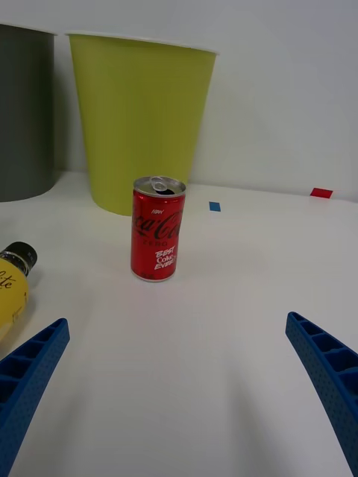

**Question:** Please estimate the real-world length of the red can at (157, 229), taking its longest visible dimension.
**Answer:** about 11.2 cm

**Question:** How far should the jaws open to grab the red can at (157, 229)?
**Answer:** about 4.9 cm

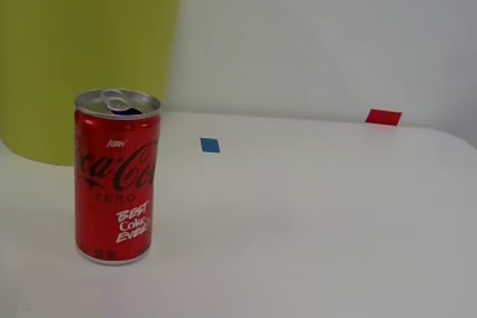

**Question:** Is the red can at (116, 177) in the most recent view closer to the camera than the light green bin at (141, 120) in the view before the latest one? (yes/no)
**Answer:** yes

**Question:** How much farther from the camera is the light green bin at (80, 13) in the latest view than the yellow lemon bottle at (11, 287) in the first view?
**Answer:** 16.9 cm

